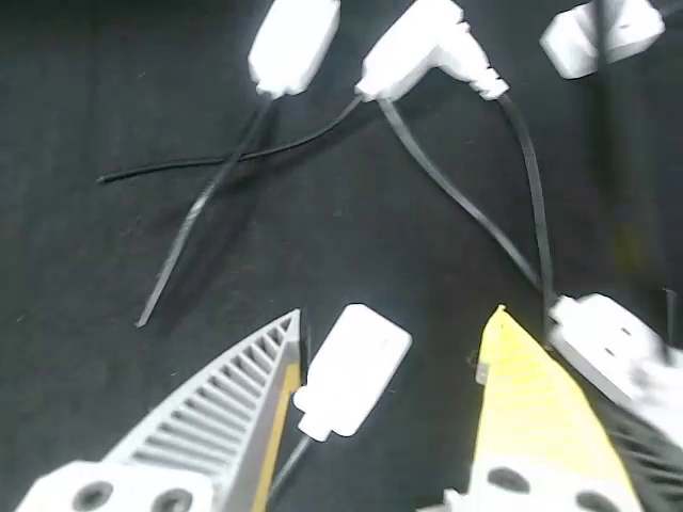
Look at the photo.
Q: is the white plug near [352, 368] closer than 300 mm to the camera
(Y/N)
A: Y
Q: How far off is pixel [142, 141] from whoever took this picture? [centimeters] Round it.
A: 24 cm
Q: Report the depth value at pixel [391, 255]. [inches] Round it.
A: 9 in
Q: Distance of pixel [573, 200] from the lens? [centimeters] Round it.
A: 24 cm
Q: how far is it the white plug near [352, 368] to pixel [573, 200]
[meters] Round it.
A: 0.14 m
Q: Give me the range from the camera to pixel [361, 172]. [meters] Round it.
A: 0.24 m
